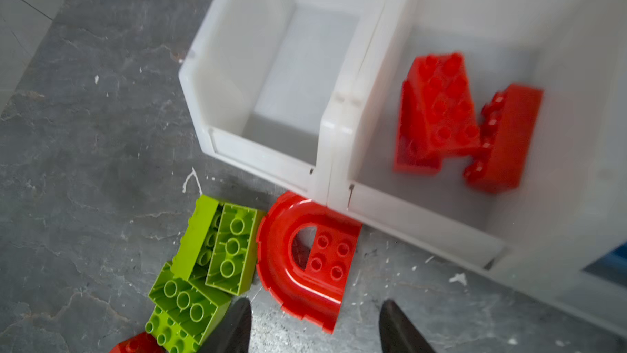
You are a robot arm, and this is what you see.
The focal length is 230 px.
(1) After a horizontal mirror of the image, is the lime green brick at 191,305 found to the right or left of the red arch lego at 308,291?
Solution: right
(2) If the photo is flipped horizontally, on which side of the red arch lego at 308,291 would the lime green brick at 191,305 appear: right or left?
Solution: right
